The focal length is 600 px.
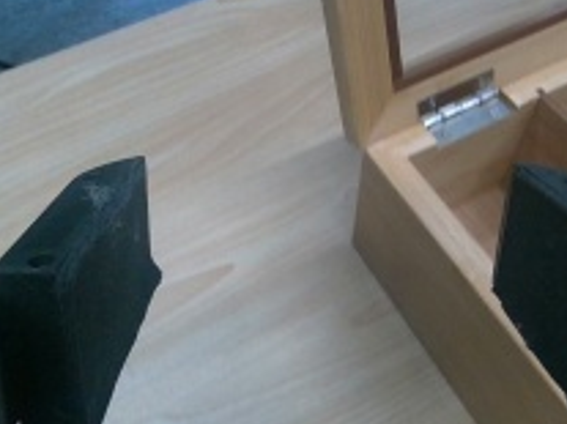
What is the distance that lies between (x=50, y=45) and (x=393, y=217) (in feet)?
3.954

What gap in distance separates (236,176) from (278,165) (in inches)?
0.90

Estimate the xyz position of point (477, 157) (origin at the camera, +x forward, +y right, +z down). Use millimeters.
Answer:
(260, 84, -24)

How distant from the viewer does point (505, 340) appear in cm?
19.6

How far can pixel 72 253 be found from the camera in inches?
2.88

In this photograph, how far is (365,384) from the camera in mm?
256

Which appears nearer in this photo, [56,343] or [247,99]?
[56,343]

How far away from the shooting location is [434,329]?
24.5cm

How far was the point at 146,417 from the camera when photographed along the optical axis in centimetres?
25.1

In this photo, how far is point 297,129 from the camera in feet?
1.093

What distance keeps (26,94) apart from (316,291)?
0.218 meters

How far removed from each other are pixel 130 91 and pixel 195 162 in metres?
0.071

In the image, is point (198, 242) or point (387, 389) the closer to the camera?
point (387, 389)

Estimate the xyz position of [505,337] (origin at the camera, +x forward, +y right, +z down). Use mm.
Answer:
(195, 71, 41)

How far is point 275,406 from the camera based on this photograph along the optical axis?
25.3 cm

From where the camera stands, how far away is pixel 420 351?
0.263 meters

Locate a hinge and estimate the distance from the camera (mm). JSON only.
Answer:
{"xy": [464, 108], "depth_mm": 241}

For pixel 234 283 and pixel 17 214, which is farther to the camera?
pixel 17 214
